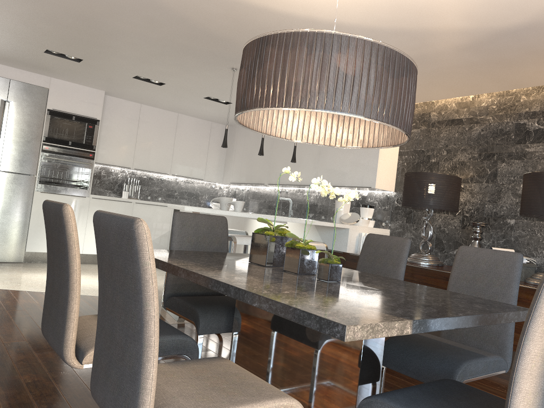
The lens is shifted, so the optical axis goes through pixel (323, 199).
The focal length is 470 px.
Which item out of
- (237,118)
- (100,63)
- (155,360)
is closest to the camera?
(155,360)

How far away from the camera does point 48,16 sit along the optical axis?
161 inches

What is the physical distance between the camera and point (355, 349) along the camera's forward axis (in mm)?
1730

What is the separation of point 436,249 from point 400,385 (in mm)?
2393

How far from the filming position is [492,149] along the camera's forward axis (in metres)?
4.86

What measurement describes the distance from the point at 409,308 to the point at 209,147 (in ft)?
23.3

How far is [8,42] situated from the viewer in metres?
4.96

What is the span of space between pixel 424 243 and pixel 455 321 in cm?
355

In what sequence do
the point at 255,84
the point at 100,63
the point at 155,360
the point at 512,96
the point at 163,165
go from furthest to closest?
the point at 163,165 > the point at 100,63 > the point at 512,96 > the point at 255,84 > the point at 155,360

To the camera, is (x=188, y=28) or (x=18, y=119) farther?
(x=18, y=119)

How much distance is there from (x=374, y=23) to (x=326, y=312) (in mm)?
2725

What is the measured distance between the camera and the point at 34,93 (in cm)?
616

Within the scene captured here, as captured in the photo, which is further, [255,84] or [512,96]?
[512,96]

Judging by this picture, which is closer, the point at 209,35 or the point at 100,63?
the point at 209,35

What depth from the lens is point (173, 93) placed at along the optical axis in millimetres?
6393

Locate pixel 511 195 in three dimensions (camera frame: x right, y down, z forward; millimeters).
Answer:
(1871, -36, 4641)

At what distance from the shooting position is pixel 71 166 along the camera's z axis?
6.48m

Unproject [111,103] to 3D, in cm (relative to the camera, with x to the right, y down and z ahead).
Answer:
(-319, -144, 703)

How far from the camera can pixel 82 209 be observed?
6593 mm

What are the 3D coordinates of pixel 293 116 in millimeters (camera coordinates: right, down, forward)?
(-122, -341, 1912)

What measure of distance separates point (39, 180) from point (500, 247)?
5.82 metres

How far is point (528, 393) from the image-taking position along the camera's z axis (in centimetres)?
116

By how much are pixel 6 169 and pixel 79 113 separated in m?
1.18
